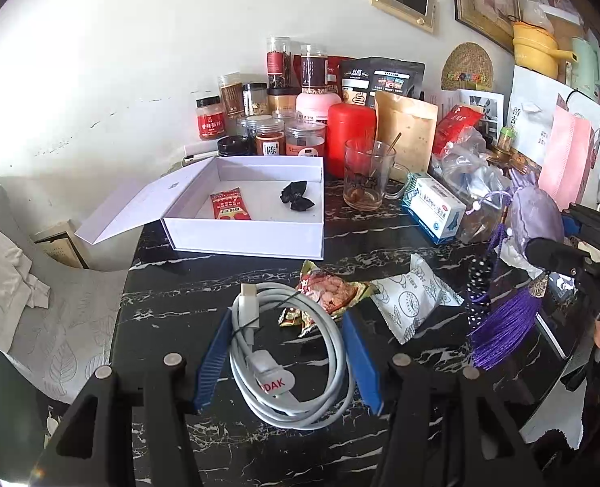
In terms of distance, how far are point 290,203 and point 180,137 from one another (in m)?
0.403

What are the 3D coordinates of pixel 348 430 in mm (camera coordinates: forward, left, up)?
(174, -47, -168)

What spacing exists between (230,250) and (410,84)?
47.4cm

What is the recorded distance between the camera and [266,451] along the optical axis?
15.8 centimetres

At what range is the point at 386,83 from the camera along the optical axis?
1.431ft

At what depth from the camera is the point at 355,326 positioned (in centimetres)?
10.1

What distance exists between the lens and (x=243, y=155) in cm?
50.8

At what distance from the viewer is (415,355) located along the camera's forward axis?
0.228 m

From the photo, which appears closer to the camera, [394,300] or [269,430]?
[269,430]

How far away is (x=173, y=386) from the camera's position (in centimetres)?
6.0

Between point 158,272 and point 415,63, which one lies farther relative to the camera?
point 415,63

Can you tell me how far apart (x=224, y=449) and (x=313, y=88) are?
0.626m

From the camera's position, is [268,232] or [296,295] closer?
[296,295]

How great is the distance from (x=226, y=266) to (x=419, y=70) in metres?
0.517

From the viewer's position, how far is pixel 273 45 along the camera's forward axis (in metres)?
0.455

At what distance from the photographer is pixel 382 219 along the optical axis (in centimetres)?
41.4

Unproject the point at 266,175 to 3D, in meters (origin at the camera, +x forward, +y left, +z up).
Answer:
(0.501, 0.068, 0.143)

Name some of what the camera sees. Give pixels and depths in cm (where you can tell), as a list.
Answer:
- cloth-draped chair [29, 290]
- snack packet [327, 294]: 22.6 cm
- glass mug [365, 179]
- open white box [250, 213]: 41.5 cm
- red sachet [230, 206]: 41.7 cm
- black marble table [194, 290]: 29.4 cm
